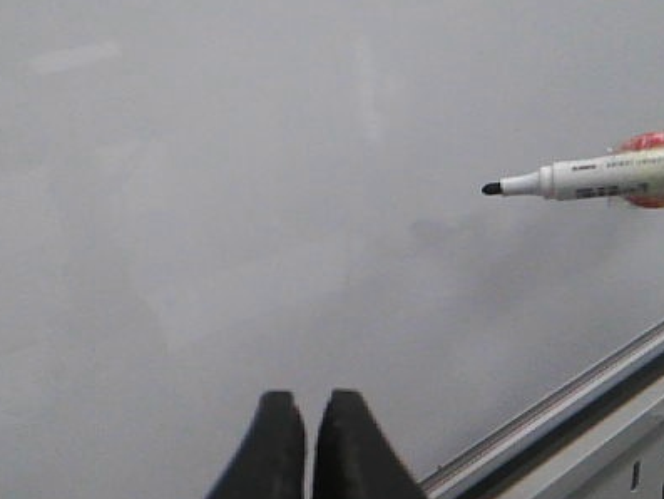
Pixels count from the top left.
proximity winner the point at [131, 133] vs the point at [293, 193]: point at [131, 133]
proximity winner the point at [338, 206] vs the point at [457, 312]: point at [338, 206]
proximity winner the point at [56, 436] vs the point at [363, 203]: point at [56, 436]
the point at [124, 159] distance to camera (millimetres): 249
the point at [293, 193] ↔ the point at [56, 436] distance (millimetres): 112
